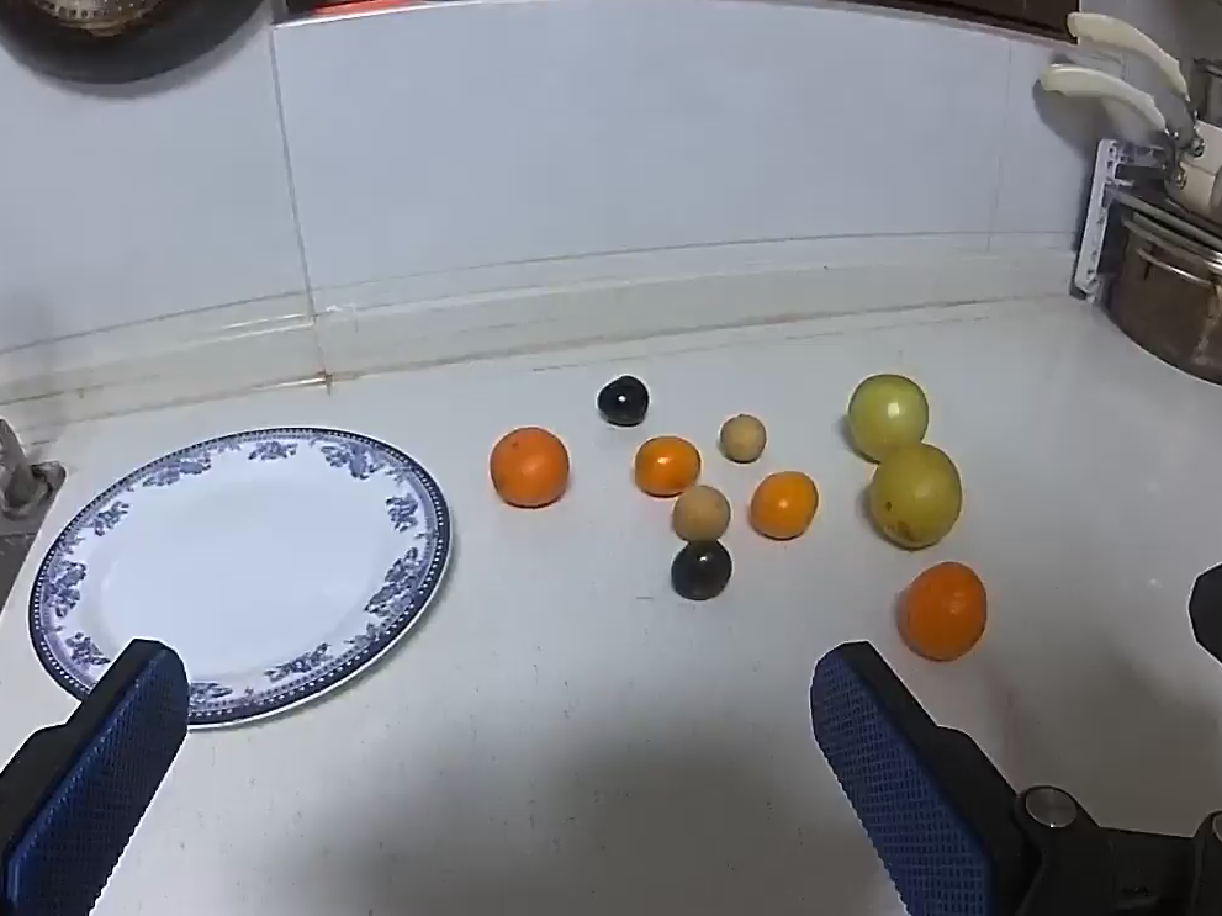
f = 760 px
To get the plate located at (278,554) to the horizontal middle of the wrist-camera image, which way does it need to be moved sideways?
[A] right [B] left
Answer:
A
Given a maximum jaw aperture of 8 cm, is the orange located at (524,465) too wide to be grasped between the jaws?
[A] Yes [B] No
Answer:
B
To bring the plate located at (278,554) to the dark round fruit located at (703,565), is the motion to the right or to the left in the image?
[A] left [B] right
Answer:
B
